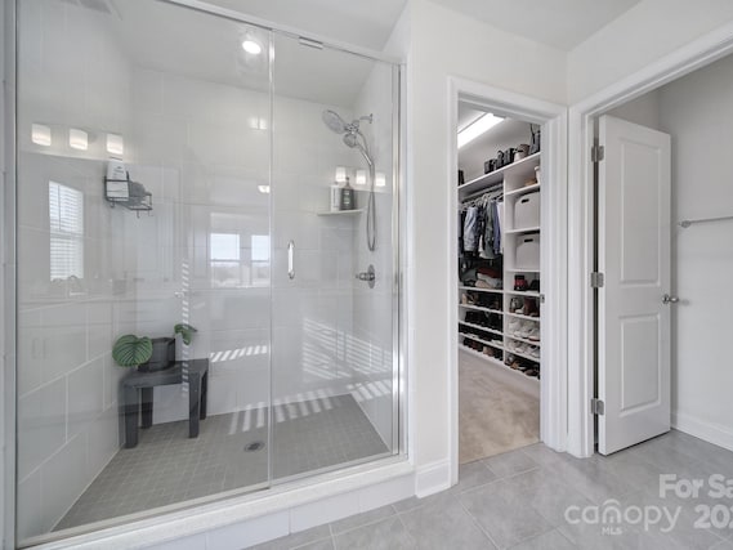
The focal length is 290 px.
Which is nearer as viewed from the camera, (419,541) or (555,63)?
(419,541)

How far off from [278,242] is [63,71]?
121cm

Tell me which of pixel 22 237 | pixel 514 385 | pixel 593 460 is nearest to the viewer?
pixel 22 237

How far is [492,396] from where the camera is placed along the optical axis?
2559 millimetres

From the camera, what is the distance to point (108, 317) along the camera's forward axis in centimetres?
165

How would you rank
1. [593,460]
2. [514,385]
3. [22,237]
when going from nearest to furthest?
[22,237]
[593,460]
[514,385]

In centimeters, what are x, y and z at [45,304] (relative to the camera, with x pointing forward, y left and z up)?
(124, 129, -12)

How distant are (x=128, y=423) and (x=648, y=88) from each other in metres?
3.30

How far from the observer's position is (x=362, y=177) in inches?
77.1

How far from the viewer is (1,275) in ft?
3.41

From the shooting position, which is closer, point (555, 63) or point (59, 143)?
point (59, 143)

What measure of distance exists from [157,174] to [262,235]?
2.26ft

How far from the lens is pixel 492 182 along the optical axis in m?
3.47

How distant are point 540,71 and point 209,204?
2.22 metres

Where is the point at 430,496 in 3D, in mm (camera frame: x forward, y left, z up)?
(1408, -325, -1089)

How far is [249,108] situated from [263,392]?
189cm

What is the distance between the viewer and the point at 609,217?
5.29ft

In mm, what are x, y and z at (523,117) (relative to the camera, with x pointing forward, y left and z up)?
(1672, -943, 935)

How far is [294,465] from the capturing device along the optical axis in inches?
57.6

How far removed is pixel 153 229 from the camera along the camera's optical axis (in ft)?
6.08

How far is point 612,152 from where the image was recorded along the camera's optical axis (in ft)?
5.30

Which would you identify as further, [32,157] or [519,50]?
[519,50]

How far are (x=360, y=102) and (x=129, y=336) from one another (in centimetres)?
200
